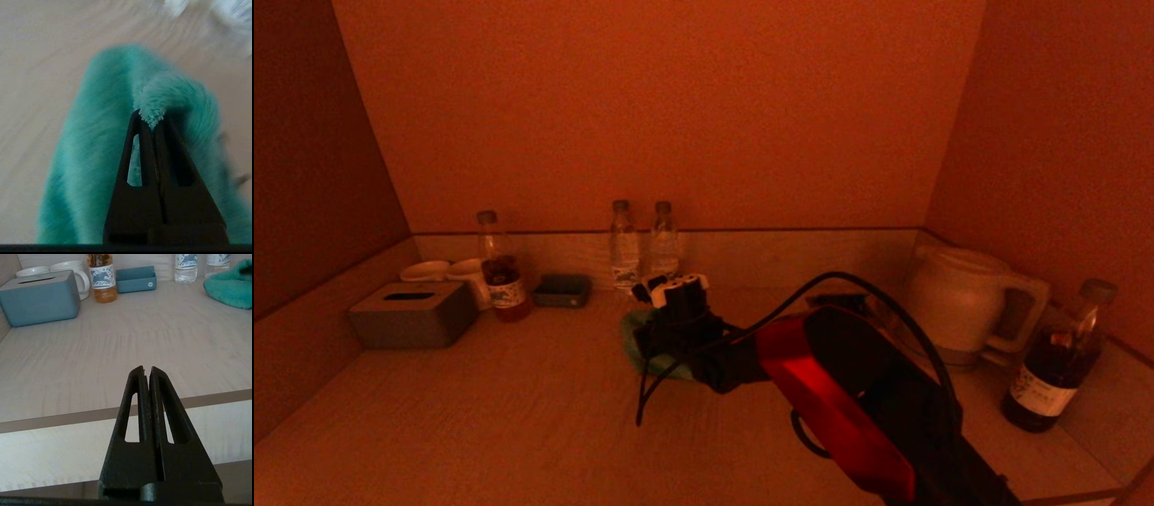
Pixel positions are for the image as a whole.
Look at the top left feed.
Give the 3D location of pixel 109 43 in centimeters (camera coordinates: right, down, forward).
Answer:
(-1.4, -7.0, 19.1)

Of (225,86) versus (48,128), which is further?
(225,86)

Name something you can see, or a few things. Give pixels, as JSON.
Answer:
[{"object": "cloth", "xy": [90, 146]}]

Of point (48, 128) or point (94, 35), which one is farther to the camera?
point (94, 35)

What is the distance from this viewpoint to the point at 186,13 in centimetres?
20.5

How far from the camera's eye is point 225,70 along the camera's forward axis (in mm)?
185

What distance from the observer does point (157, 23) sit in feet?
0.666

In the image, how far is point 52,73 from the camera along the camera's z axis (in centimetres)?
17.1

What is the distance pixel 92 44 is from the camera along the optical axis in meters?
0.189

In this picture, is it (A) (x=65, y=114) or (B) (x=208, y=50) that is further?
(B) (x=208, y=50)

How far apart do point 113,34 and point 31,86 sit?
8.4cm

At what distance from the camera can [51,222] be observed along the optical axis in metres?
0.124

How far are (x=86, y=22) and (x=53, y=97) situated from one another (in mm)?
85

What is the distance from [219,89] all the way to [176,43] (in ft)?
0.182

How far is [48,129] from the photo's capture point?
0.485 ft

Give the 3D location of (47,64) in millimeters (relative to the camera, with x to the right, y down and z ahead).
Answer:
(-60, -47, 174)

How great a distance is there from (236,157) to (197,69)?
78 mm

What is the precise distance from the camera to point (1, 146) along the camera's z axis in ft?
0.462
